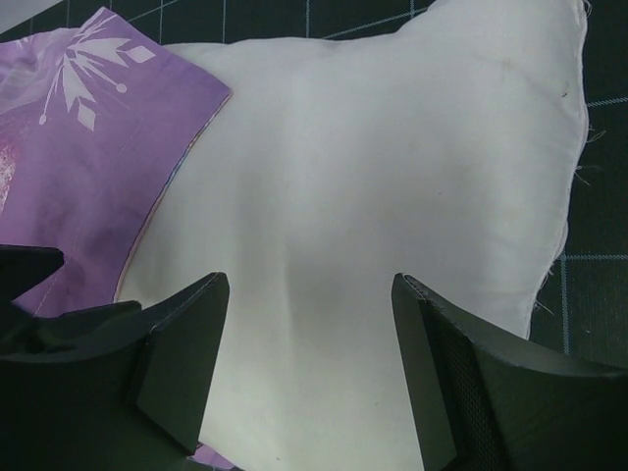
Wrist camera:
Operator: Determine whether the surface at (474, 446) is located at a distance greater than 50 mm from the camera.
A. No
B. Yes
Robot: B
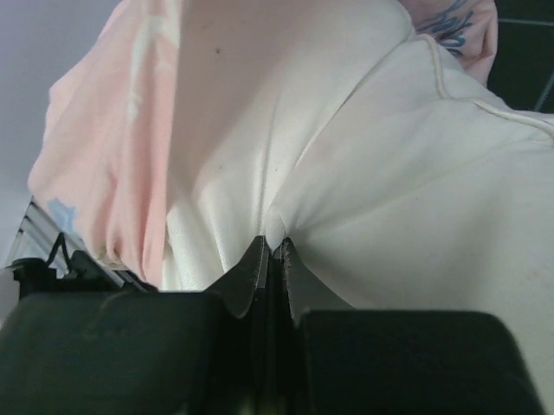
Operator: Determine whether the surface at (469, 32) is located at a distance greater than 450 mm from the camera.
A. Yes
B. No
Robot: B
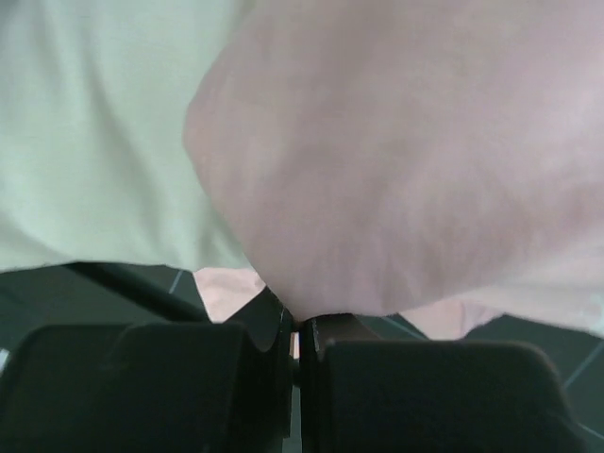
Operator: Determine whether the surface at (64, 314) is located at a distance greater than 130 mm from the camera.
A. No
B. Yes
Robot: B
